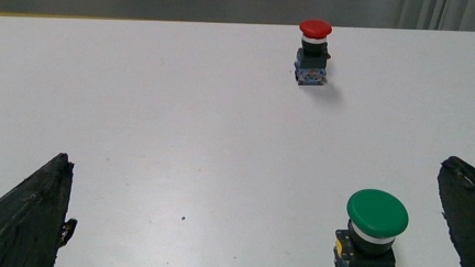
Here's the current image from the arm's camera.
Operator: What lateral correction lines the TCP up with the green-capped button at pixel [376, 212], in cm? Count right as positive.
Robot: +9.3
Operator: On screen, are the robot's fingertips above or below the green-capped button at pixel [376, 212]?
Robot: above
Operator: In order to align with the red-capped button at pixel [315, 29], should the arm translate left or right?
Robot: right
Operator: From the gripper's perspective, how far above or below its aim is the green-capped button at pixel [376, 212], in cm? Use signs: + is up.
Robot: -14.1
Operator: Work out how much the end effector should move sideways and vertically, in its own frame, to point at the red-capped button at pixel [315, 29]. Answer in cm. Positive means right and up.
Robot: +11.0, -14.5
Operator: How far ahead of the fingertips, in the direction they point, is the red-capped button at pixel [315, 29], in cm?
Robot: 39.1
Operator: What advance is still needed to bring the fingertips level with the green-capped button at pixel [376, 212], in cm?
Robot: 11.3
